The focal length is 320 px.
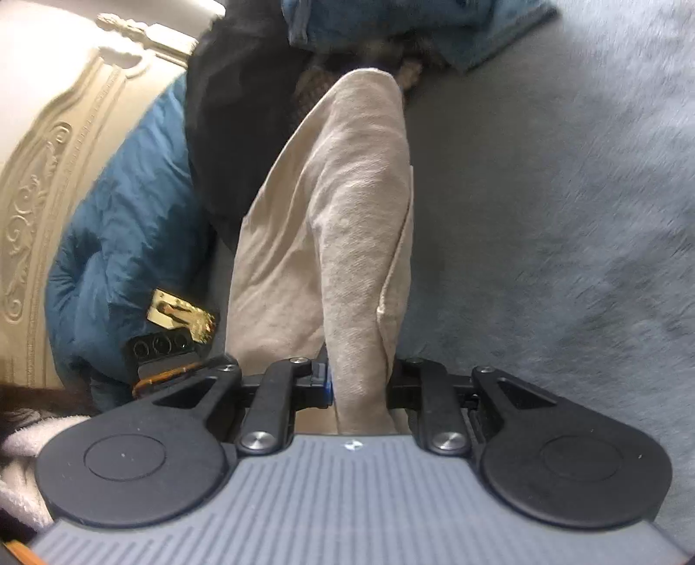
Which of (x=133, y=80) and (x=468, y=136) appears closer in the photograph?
(x=468, y=136)

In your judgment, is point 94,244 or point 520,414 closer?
point 520,414

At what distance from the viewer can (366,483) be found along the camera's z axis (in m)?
0.046

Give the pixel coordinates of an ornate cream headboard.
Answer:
(39, 173)

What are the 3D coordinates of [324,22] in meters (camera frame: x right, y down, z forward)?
(-0.028, -0.217, 0.219)

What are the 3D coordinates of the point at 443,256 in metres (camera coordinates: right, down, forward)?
(0.069, -0.014, 0.253)

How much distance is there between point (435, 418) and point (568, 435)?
1.20 inches

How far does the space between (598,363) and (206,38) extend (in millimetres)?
599

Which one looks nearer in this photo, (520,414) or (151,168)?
(520,414)

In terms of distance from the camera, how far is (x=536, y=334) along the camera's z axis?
0.183 metres

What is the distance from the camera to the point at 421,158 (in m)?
0.294

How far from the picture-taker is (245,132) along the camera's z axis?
349 millimetres

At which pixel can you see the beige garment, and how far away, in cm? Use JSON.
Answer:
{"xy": [347, 208], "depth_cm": 10.5}

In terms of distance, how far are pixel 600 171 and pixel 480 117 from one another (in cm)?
12.1

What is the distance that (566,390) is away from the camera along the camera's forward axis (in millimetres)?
158

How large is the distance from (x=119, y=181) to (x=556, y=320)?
88.4cm

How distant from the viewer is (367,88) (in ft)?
0.353

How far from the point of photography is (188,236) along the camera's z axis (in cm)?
61.6

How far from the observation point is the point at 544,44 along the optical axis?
0.666 feet
